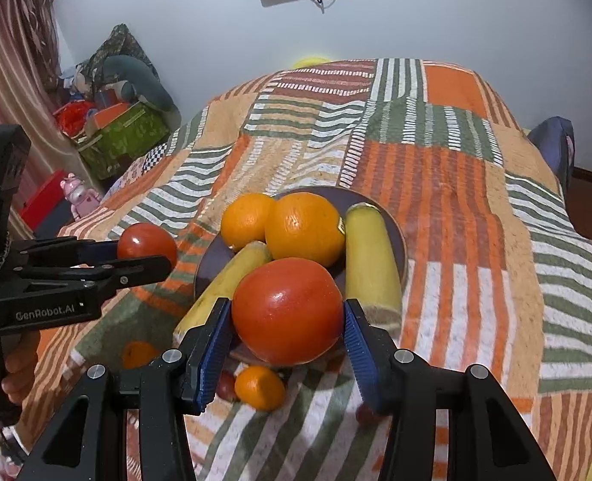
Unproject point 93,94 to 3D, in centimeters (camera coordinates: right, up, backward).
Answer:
(-123.0, 90.3, -107.6)

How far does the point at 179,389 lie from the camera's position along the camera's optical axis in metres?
0.062

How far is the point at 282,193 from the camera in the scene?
0.302 m

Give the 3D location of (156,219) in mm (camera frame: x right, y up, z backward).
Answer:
(-212, 33, -366)

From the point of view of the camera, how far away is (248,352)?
18.6 cm

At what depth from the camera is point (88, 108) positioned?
1.072 metres

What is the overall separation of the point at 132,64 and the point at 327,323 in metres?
1.666

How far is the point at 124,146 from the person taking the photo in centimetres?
116.6

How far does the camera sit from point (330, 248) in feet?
0.659

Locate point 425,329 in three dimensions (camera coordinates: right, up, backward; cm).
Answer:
(9.4, -6.4, -16.8)

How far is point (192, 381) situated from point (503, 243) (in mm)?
259

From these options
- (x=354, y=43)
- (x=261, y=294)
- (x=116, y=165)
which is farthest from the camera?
(x=116, y=165)

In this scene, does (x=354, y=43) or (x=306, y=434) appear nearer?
(x=306, y=434)

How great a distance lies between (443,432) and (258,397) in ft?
0.415

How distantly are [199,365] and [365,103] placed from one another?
44.2cm

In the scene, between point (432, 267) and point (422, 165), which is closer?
point (432, 267)

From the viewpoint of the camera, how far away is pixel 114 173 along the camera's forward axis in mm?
1257

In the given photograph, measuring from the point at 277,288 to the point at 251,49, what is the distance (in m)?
1.347

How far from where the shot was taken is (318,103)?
416mm

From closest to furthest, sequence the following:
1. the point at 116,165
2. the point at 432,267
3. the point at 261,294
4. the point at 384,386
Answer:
1. the point at 384,386
2. the point at 261,294
3. the point at 432,267
4. the point at 116,165

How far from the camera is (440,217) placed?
228mm

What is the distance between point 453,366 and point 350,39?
1238 mm

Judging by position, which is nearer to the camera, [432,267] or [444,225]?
[432,267]
